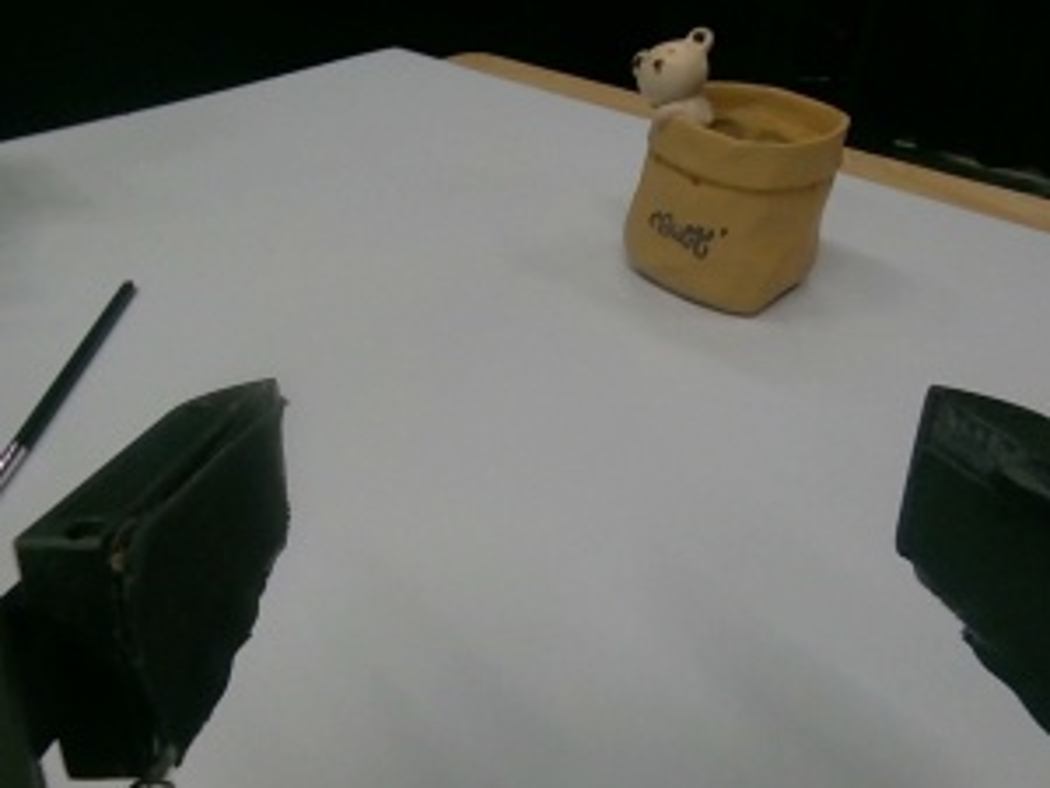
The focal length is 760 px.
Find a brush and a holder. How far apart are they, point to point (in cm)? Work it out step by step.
Brush: pixel (47, 401), depth ≈ 28.3 cm
Holder: pixel (733, 190), depth ≈ 29.5 cm
Difference in the image plane ≈ 27.3 cm
Depth difference = 29.5 − 28.3 = 1.2 cm
Straight-line distance = √(difference in the image plane² + depth difference²) = √(27.3² + 1.2²) = 27.3 cm
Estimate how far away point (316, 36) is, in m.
1.223
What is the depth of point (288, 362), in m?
0.308
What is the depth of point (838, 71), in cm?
161.9
